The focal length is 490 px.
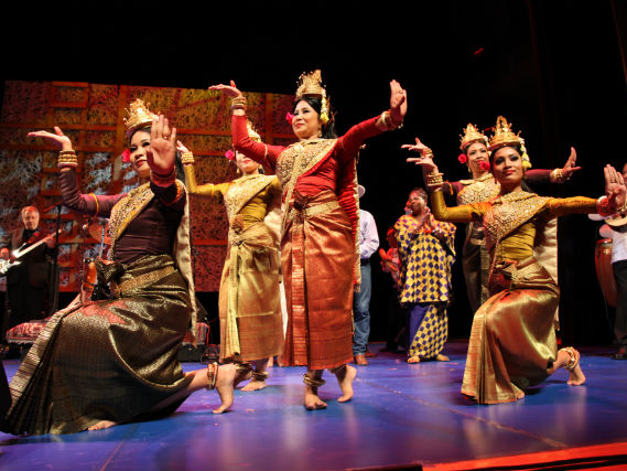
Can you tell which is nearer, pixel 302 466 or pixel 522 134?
pixel 302 466

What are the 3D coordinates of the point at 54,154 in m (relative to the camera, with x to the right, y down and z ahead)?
(-3.82, -1.19, 7.18)

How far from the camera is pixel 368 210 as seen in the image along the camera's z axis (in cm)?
773

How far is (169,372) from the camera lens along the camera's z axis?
7.37 ft

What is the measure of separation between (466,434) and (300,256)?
119 centimetres

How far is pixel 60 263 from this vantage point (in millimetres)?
6963

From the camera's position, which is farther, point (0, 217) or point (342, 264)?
point (0, 217)

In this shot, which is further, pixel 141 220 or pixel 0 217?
pixel 0 217

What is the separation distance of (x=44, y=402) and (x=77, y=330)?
0.31m

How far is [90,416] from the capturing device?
2089 mm

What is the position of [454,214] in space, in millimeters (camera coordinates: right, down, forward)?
(914, -136, 3238)

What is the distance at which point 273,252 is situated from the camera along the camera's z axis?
3647 millimetres

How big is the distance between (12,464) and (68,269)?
5988 millimetres

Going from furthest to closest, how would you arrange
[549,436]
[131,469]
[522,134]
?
[522,134]
[549,436]
[131,469]

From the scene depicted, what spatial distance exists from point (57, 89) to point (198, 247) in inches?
125

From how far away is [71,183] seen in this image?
255cm

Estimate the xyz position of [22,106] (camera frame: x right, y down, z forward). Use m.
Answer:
(-4.27, -1.89, 7.14)

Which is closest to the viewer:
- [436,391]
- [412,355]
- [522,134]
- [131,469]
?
[131,469]

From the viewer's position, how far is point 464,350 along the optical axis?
6.25 m

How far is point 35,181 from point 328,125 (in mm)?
5616

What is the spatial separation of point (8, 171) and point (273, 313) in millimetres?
5570

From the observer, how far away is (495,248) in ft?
10.3

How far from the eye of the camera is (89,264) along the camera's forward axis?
17.5ft
